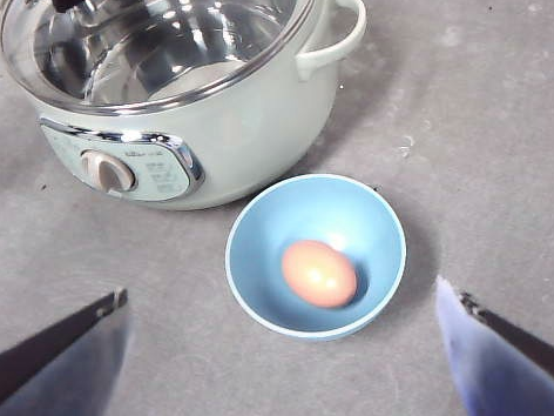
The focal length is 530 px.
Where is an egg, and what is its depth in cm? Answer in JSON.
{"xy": [317, 274], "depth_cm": 36.3}
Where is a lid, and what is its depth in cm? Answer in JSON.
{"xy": [245, 2], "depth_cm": 47.7}
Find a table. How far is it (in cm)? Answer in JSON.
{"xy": [514, 74], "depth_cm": 47.7}
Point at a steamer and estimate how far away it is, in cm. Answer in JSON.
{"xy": [245, 145], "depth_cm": 37.5}
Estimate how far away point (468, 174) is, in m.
0.43
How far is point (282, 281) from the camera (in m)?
0.39
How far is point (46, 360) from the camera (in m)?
0.07
